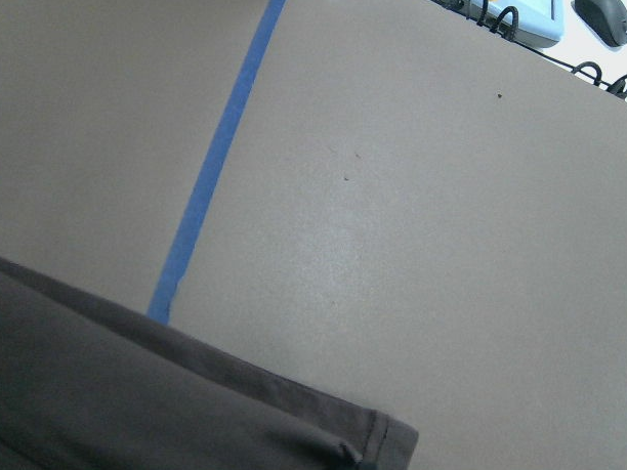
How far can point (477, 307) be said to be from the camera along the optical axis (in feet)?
0.855

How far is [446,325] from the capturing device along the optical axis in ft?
0.814

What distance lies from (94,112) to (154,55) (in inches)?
2.09

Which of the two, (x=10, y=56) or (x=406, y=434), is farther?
(x=10, y=56)

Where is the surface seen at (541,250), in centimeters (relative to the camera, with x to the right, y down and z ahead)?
(14.4, 1.0, 29.9)

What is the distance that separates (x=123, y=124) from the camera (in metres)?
0.238

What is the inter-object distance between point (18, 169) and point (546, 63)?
406mm

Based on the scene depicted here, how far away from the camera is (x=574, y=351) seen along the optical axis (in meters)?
0.269

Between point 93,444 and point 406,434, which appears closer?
point 93,444

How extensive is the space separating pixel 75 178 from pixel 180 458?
130 millimetres

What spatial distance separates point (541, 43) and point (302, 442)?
1.749 ft

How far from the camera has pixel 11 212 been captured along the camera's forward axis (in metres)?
0.200

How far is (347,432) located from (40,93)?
0.706 ft

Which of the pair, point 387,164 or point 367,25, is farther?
point 367,25

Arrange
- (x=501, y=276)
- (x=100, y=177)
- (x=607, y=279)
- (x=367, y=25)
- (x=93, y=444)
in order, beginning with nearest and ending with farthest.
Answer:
(x=93, y=444) → (x=100, y=177) → (x=501, y=276) → (x=607, y=279) → (x=367, y=25)

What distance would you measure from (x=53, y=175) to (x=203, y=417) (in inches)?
4.96

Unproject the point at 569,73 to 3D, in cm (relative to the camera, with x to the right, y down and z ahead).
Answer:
(22.5, -14.3, 41.5)

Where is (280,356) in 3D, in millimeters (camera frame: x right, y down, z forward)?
(-15, 54, 210)

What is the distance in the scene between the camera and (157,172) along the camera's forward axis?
0.762 feet

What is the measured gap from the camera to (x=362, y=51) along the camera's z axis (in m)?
0.331

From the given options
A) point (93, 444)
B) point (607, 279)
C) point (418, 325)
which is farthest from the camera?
point (607, 279)

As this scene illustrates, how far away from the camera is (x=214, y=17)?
0.296 m

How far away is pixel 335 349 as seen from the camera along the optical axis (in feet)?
0.723
